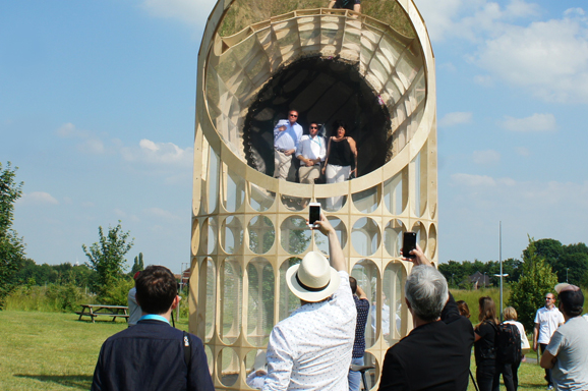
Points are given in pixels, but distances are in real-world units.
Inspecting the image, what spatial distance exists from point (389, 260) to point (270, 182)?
1905mm

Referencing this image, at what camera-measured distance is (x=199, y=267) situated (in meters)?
8.78

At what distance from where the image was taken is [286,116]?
10.4 metres

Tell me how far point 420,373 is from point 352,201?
18.0ft

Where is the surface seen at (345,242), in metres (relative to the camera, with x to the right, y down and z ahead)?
(0.69, 0.63, 8.17)

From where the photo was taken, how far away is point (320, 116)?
34.6 feet

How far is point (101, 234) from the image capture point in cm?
3720

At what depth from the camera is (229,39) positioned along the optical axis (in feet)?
30.2

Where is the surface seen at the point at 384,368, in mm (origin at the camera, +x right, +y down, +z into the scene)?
(408, 781, 2762)

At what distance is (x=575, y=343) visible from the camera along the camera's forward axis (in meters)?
4.68

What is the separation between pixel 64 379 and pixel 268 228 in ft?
19.2

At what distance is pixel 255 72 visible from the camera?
1000 cm

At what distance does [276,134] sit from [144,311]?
23.8 feet

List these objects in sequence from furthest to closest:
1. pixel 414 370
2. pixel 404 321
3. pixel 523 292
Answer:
pixel 523 292, pixel 404 321, pixel 414 370

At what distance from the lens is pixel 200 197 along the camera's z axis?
897cm

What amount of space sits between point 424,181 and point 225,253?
120 inches

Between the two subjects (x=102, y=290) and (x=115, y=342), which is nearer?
(x=115, y=342)

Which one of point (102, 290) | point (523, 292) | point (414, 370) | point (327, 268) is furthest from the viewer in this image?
point (102, 290)

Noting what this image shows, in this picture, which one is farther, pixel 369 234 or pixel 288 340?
pixel 369 234

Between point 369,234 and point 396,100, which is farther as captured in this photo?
point 396,100

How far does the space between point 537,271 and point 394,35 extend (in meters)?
18.5

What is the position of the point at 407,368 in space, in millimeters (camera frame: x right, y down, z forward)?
(504, 766, 2706)

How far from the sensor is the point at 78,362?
1448 centimetres
